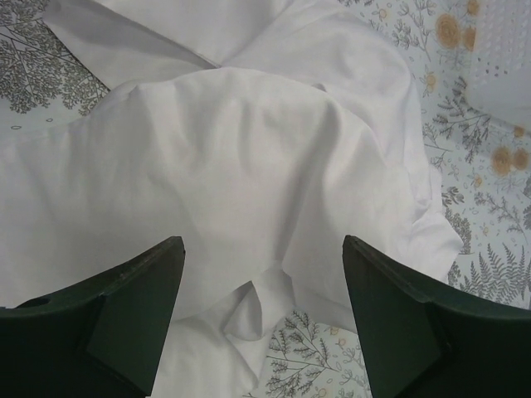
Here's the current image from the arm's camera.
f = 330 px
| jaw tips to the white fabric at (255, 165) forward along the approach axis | 8 centimeters |
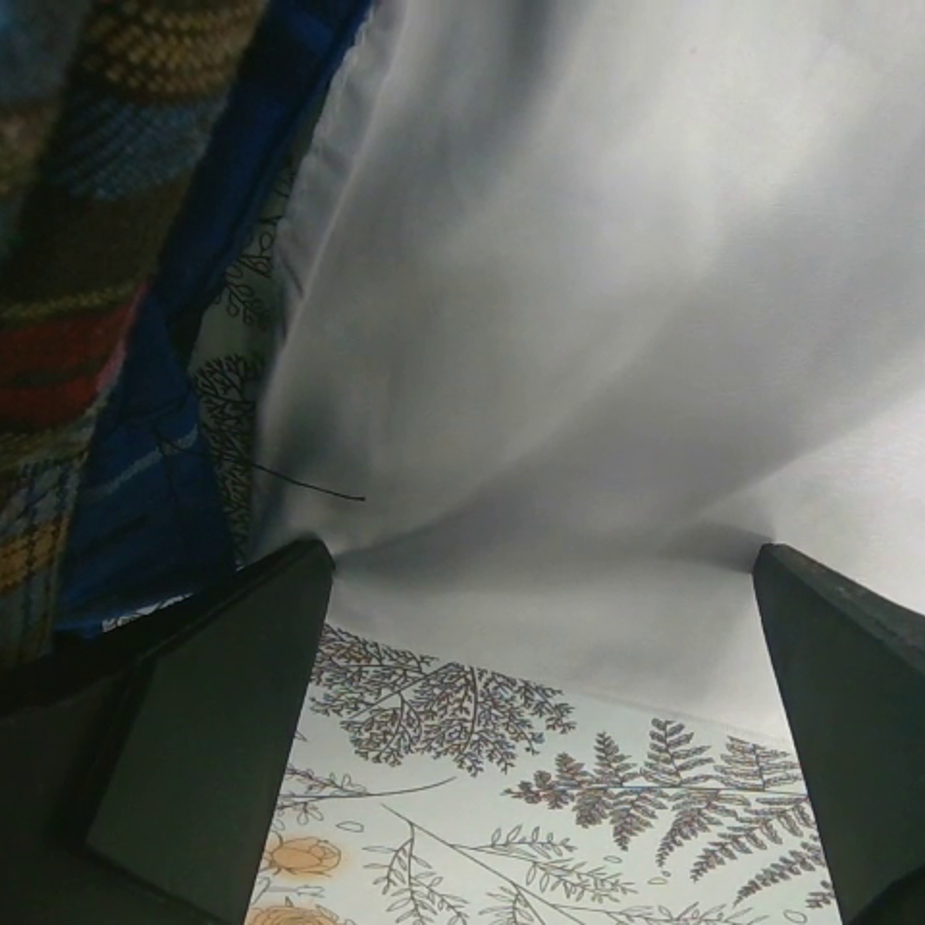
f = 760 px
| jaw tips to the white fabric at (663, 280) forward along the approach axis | 2 centimeters |
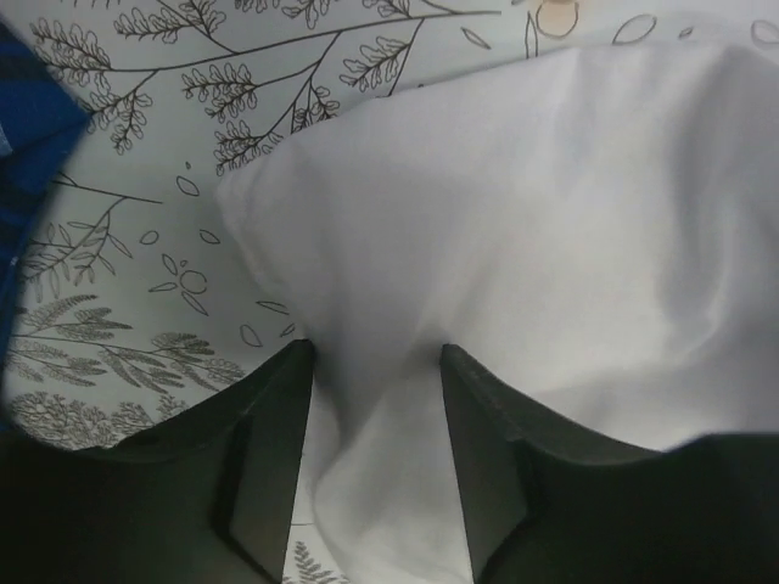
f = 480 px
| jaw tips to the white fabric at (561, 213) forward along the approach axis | 2 centimeters |
